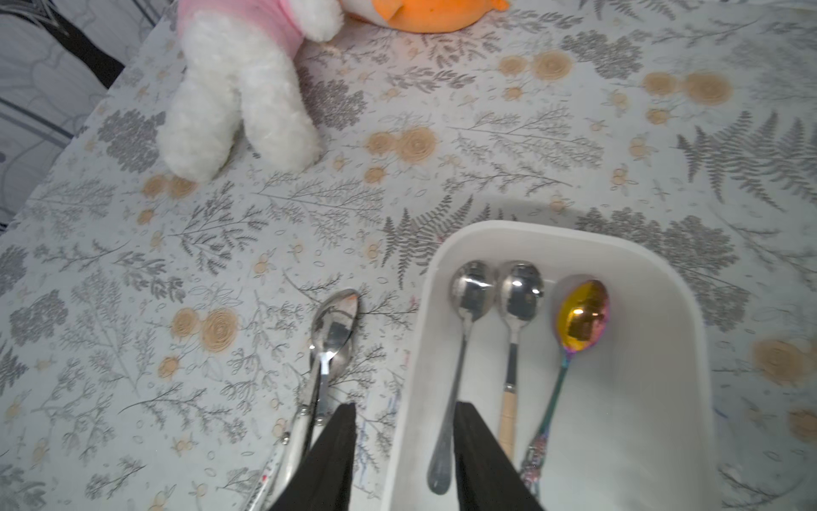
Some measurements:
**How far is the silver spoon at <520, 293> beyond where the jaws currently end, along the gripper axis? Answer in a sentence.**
Ignoring sideways offset, the silver spoon at <520, 293> is ahead of the fingertips along the gripper's pointing direction by 4.9 inches.

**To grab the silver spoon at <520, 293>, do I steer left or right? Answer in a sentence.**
To center on the silver spoon at <520, 293>, the arm must translate right.

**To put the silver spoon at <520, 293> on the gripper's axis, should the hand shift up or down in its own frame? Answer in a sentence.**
To aim directly at the silver spoon at <520, 293>, the end effector must shift, in its own frame, down.

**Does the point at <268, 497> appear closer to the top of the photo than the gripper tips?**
No.

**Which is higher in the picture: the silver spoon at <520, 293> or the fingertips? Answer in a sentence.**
The silver spoon at <520, 293> is higher in the picture.

